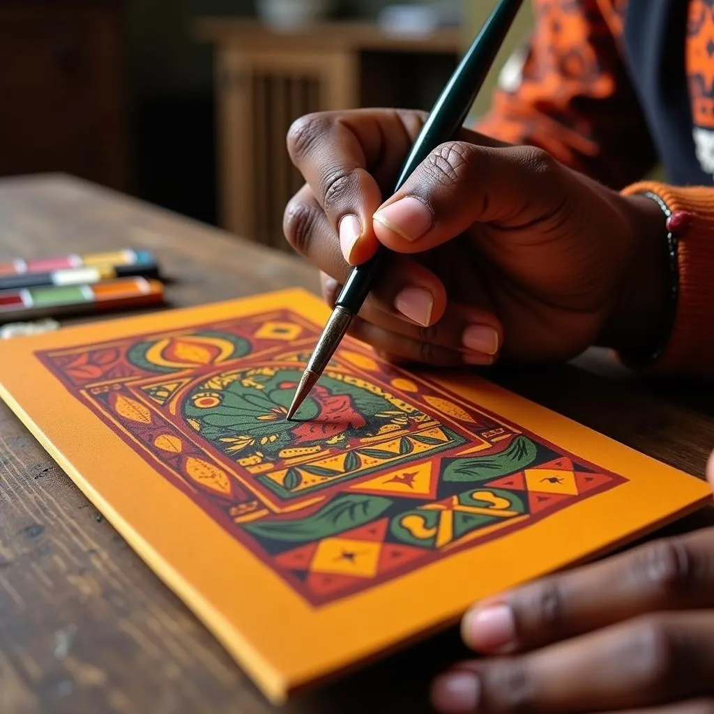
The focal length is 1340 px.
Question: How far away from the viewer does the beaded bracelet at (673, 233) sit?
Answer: 46.4 cm

